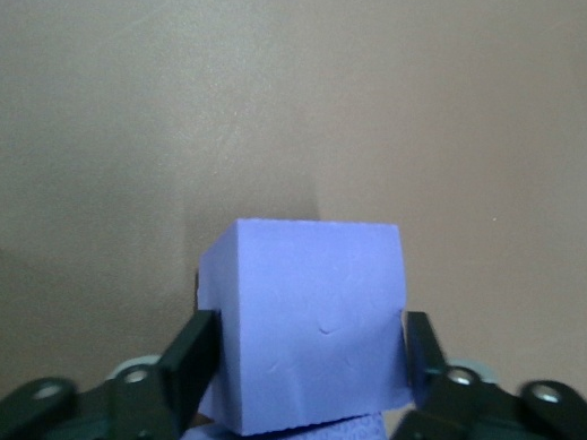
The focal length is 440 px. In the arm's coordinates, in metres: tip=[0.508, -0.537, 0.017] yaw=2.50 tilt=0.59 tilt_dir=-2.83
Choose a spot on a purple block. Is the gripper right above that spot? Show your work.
Purple block: pixel (361, 430)
Where the gripper would land: (310, 345)
Error right in the picture ≈ 0.004 m
Error up in the picture ≈ -0.024 m
Picture right, in the arm's axes = (cos(yaw), sin(yaw)) = (cos(2.50), sin(2.50)) = (-0.801, 0.598)
Picture up, in the arm's axes = (-sin(yaw), cos(yaw)) = (-0.598, -0.801)
Move = error right × picture right + error up × picture up = 0.004 × (-0.801, 0.598) + (-0.024) × (-0.598, -0.801) = (0.011, 0.022) m
Goal = tip + move = (0.508, -0.537) + (0.011, 0.022) = (0.519, -0.515) m
Distance to move = √(0.011² + 0.022²) = 0.025 m
Lined up (within 0.02 m)? 0.025 ≥ 0.02, so no
